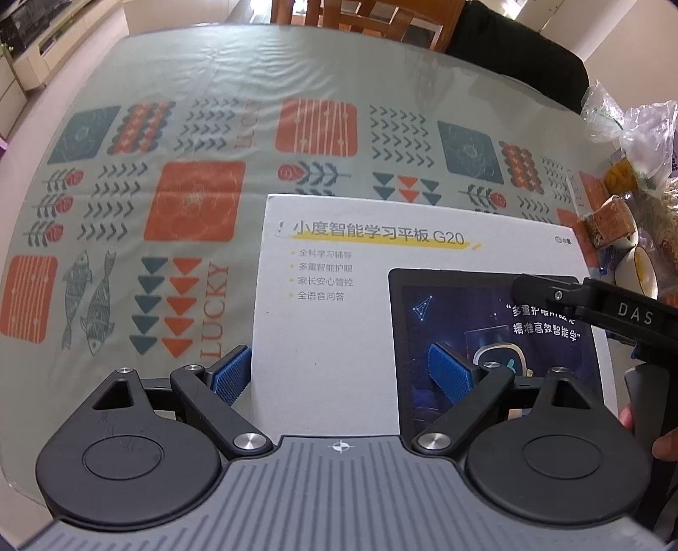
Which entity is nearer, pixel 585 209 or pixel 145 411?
pixel 145 411

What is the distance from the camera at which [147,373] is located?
241 mm

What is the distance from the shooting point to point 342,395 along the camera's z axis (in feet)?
0.440

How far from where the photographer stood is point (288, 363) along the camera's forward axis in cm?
13.7

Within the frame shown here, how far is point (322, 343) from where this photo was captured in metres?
0.143

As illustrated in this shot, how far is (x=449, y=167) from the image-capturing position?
1.285 ft

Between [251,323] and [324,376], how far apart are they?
0.528ft

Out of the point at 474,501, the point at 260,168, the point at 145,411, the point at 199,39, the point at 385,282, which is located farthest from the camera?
the point at 199,39

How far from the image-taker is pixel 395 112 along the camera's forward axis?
405 millimetres

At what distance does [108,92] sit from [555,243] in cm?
59.7

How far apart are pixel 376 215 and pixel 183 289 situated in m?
0.202

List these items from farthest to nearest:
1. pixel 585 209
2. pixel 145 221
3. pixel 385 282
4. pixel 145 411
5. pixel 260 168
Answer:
1. pixel 585 209
2. pixel 260 168
3. pixel 145 221
4. pixel 385 282
5. pixel 145 411

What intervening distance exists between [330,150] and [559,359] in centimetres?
32.1

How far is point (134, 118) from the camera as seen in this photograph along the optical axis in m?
0.319

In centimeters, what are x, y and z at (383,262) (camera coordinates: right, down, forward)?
(2.1, -0.6, 16.5)

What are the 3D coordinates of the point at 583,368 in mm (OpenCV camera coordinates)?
(156, 62, 154)

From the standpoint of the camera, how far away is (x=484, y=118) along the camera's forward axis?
17.84 inches

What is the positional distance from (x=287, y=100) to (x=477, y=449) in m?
0.429

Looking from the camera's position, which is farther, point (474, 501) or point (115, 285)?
point (115, 285)

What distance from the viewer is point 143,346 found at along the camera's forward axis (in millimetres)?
248

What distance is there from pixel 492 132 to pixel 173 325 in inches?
20.72

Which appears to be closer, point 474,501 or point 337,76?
point 474,501

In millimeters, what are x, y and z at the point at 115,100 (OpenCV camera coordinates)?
(-337, -256, 322)
